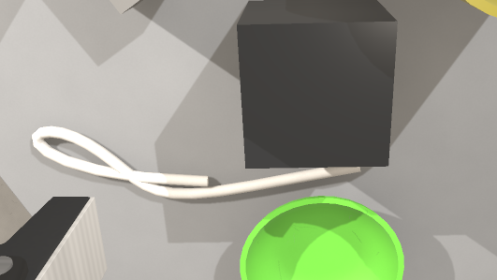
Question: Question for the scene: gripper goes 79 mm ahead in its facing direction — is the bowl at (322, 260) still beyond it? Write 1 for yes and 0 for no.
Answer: 1

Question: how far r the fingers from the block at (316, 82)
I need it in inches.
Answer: approx 4 in

